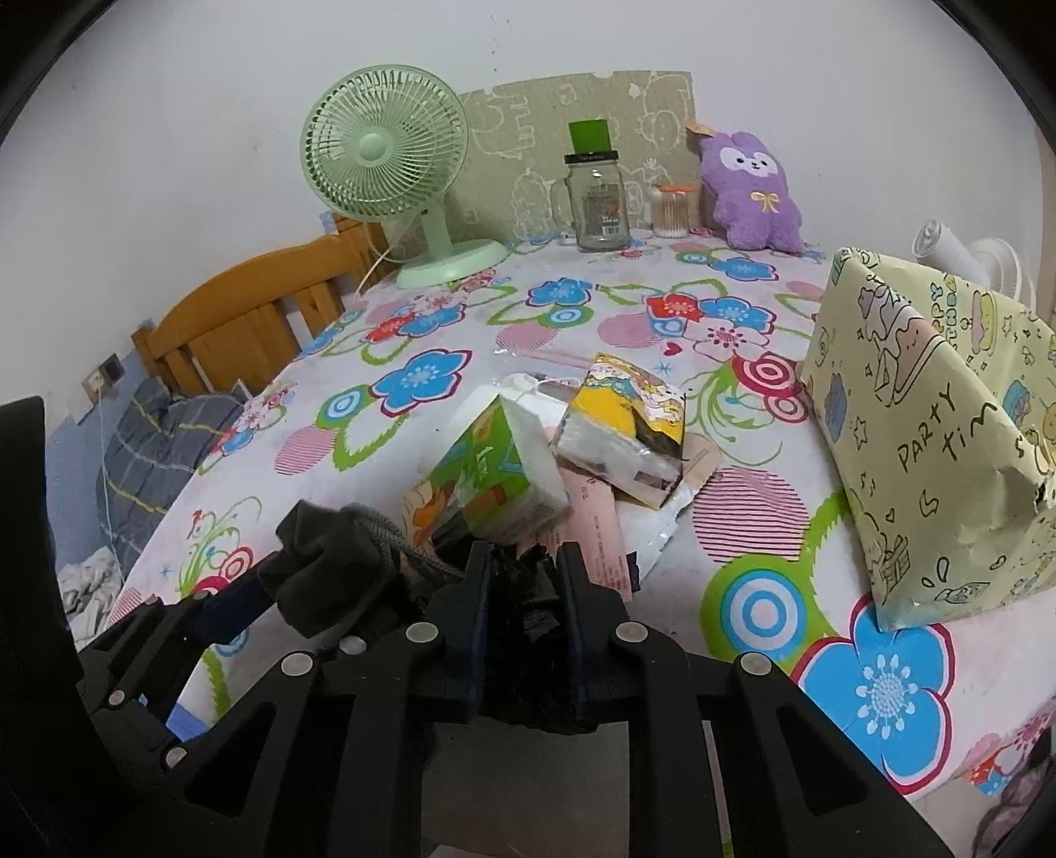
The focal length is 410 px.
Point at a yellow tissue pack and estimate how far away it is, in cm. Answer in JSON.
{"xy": [620, 422], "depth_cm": 14.4}
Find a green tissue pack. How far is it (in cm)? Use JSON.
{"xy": [501, 476], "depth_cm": 13.4}
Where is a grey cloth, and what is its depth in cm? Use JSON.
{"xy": [329, 561], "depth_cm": 12.0}
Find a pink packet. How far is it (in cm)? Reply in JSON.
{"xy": [594, 528], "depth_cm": 14.2}
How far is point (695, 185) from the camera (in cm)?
50.8
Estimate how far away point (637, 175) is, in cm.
51.7
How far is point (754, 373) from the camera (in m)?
0.235
